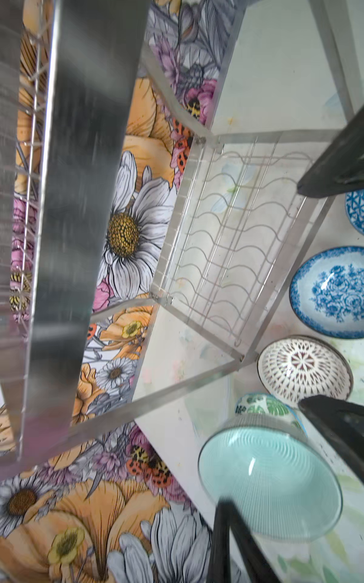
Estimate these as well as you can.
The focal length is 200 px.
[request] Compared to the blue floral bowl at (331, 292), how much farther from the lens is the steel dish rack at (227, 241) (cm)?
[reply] 15 centimetres
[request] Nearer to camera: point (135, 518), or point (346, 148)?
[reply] point (346, 148)
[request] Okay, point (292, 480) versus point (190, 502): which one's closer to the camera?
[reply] point (292, 480)
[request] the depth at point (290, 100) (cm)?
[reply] 36 centimetres
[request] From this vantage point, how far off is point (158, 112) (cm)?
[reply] 43 centimetres
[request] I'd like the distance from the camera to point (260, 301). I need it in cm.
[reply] 41 centimetres
